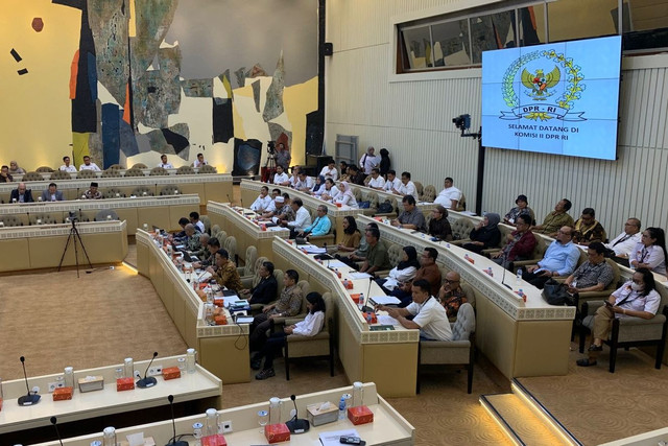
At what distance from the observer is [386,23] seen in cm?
1605

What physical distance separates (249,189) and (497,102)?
6.55 meters

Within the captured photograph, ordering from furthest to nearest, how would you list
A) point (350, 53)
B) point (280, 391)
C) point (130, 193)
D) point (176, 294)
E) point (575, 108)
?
point (350, 53)
point (130, 193)
point (575, 108)
point (176, 294)
point (280, 391)

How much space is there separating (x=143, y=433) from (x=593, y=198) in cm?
804

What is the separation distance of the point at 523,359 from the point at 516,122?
6272 mm

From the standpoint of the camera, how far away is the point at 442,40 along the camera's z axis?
545 inches

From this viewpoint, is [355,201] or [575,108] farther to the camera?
[355,201]

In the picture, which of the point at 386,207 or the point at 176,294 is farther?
the point at 386,207

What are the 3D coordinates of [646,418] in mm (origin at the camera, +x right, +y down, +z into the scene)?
(2581, 1612, 5137)

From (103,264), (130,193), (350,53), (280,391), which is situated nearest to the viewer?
(280,391)

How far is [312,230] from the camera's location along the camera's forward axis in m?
10.9

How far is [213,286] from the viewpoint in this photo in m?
7.70

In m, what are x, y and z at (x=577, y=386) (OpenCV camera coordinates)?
(2.23, 1.50, 5.70)

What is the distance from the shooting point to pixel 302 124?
2000cm

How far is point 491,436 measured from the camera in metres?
5.24

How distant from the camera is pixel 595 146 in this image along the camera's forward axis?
940 centimetres

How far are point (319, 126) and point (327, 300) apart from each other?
1424cm

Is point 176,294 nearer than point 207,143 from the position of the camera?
Yes

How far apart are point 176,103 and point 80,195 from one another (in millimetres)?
5237

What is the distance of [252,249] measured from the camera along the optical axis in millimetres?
8789

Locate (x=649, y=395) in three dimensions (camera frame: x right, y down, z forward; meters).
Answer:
(2.80, 1.53, 5.52)

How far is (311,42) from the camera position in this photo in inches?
779

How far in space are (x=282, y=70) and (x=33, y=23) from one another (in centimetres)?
702
